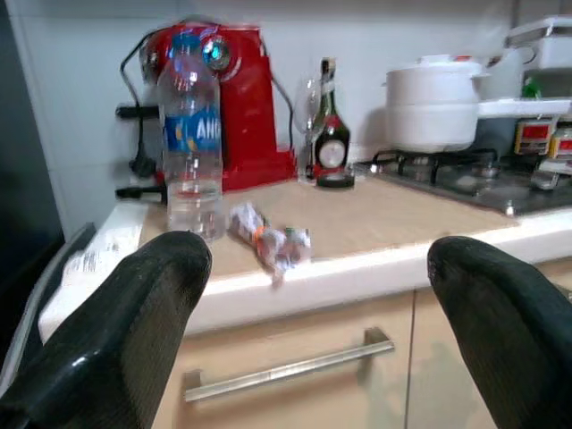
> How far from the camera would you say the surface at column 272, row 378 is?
33.0 cm.
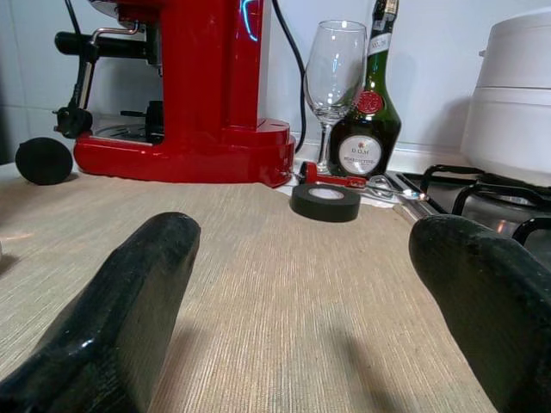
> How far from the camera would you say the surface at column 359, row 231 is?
29.8 cm.
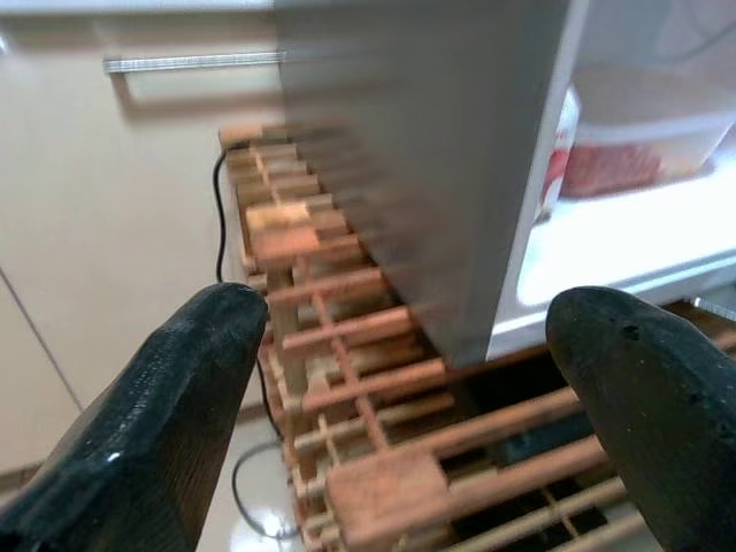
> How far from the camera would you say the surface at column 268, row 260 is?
36.0 cm.
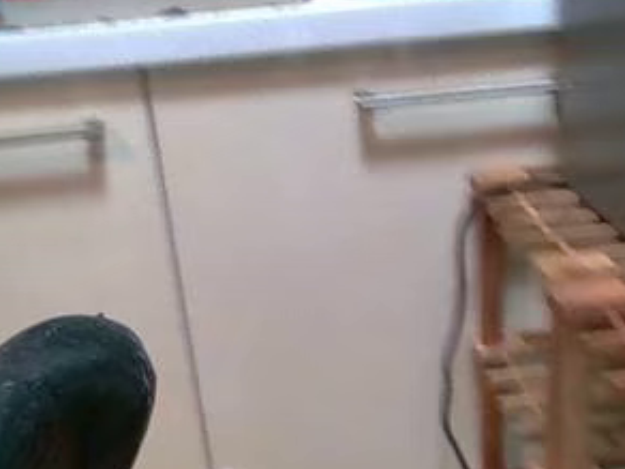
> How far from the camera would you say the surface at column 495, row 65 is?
78.7 cm.
